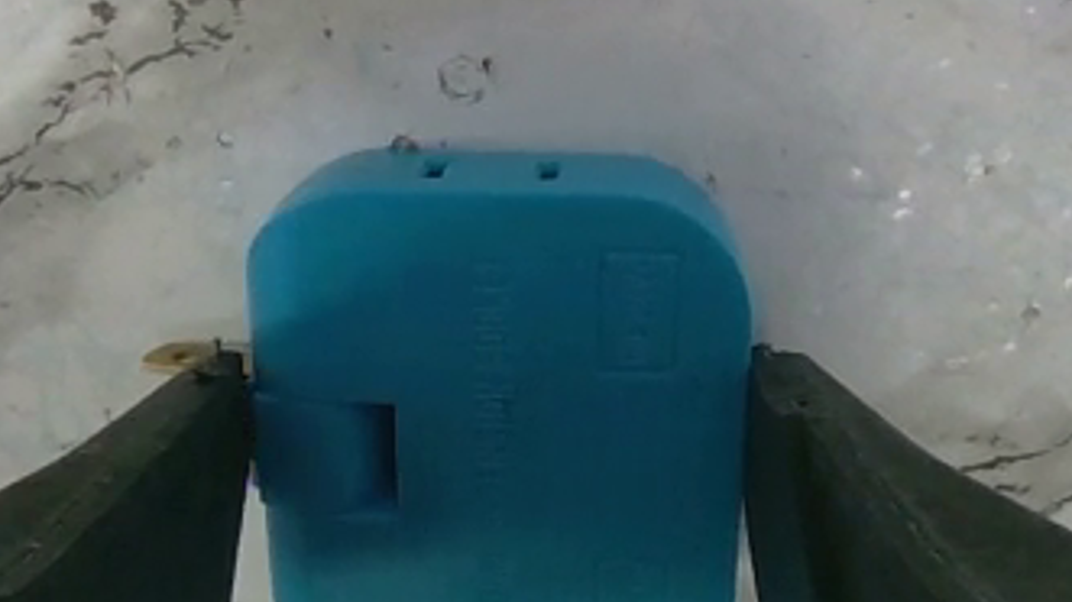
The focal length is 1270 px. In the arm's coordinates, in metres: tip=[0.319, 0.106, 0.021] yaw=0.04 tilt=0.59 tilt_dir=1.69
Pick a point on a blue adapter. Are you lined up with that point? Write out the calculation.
Blue adapter: at (500, 341)
Spot straight below the gripper: (514, 388)
Error right in the picture: about 0.000 m
Error up in the picture: about 0.010 m
Picture right, in the arm's axes = (cos(yaw), sin(yaw)) = (cos(0.04), sin(0.04)) = (0.999, 0.040)
Picture up, in the arm's axes = (-sin(yaw), cos(yaw)) = (-0.040, 0.999)
Move = error right * picture right + error up * picture up = 0.000 * (0.999, 0.040) + 0.010 * (-0.040, 0.999) = (0.000, 0.010) m
Goal = tip + move = (0.319, 0.106) + (0.000, 0.010) = (0.319, 0.116) m
Distance to move = sqrt(0.000^2 + 0.010^2) = 0.010 m
Lined up (within 0.02 m)? 0.010 < 0.02, so yes
